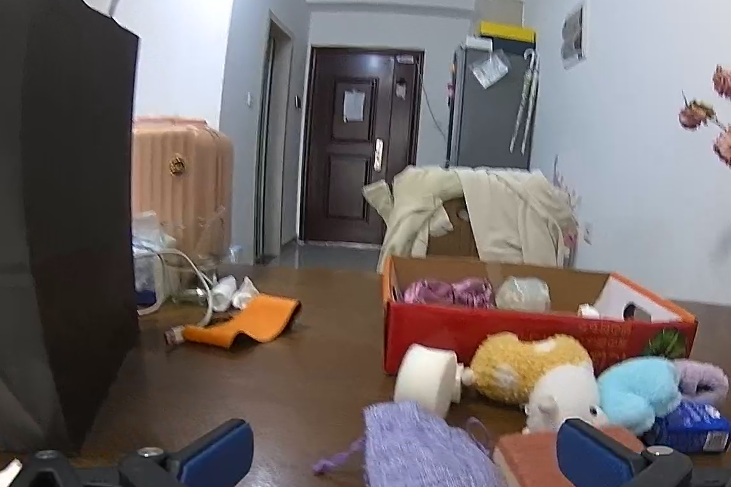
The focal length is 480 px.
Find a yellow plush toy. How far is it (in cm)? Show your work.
Pixel: (505, 368)
Endpoints: (525, 403), (528, 342)
Size in pixels = √((528 − 525)² + (403 − 342)²) = 61 px
True size ≈ 5.0 cm
Distance from the camera = focal length × true size ÷ size in pixels = 480 × 5.0 ÷ 61 = 39.3 cm
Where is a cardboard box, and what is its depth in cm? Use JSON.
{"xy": [662, 327], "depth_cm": 43.1}
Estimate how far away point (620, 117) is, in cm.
165.7
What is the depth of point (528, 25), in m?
3.062
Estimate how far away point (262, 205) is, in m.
3.891
